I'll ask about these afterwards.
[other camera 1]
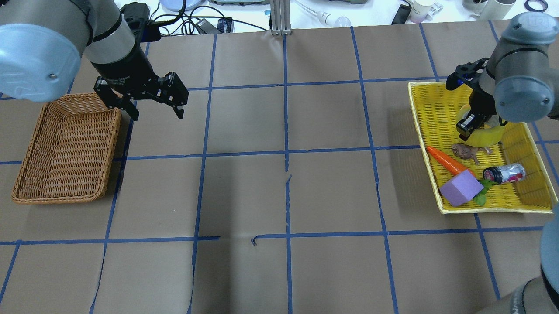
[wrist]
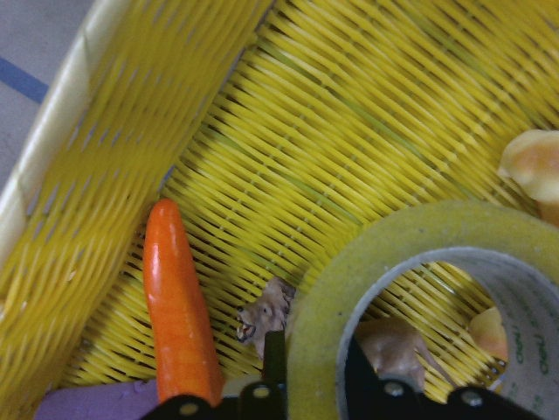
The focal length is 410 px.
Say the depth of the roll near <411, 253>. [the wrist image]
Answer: About 0.126 m
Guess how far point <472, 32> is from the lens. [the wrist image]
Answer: About 0.171 m
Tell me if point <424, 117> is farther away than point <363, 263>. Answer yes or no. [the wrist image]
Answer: Yes
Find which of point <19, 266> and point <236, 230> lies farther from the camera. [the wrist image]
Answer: Point <236, 230>
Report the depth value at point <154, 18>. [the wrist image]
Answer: About 0.125 m
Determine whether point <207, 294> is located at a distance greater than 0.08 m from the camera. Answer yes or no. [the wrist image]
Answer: Yes
